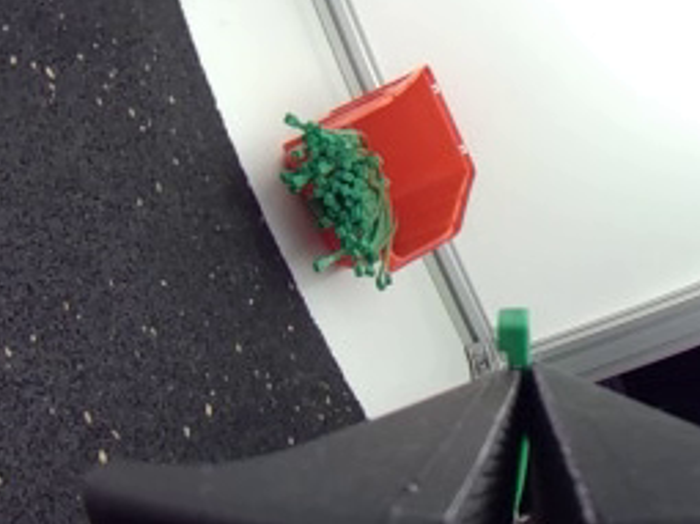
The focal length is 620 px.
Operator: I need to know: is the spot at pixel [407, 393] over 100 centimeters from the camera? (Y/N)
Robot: N
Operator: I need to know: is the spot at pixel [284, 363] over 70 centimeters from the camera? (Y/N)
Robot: N
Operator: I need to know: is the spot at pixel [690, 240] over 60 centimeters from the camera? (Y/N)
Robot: Y
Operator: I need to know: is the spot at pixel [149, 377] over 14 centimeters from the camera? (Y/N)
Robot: Y
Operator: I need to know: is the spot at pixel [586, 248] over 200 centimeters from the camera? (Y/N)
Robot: N
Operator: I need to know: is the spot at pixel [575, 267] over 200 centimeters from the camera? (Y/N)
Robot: N
